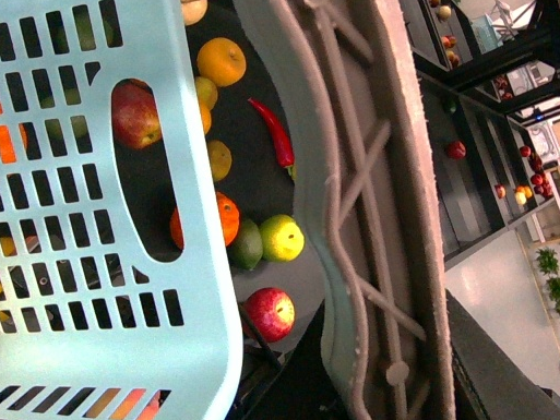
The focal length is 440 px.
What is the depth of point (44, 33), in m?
0.23
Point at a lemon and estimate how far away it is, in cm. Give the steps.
Position in the image: (283, 238)
Edges: (282, 215), (282, 261)
Size in the image = 261 - 215 = 46 px
True size ≈ 7.1 cm
Distance = focal length * true size / size in the image = 440 * 7.1 / 46 = 67.9 cm
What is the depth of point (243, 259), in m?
0.63
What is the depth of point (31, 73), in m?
0.23
